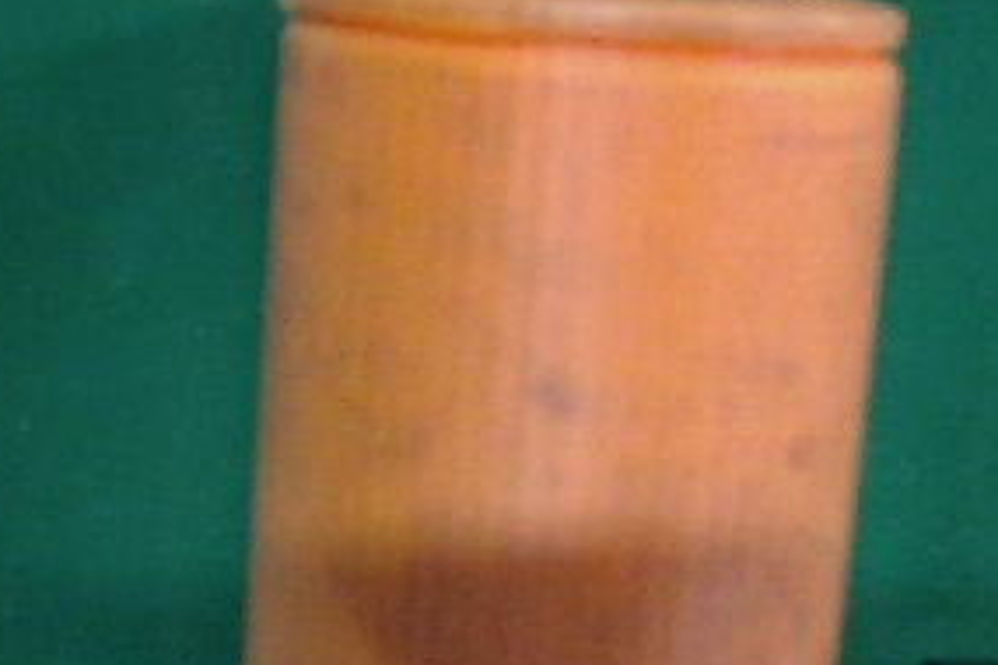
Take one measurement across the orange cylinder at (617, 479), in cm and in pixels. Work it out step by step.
Physical size ~ 4.9 cm
Opposite edges: (260, 458), (851, 494)
Size in the image = sqrt((851 - 260)**2 + (494 - 458)**2) = 592 px
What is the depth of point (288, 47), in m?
0.13
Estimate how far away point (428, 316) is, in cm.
12.3
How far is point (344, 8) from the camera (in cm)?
12.5
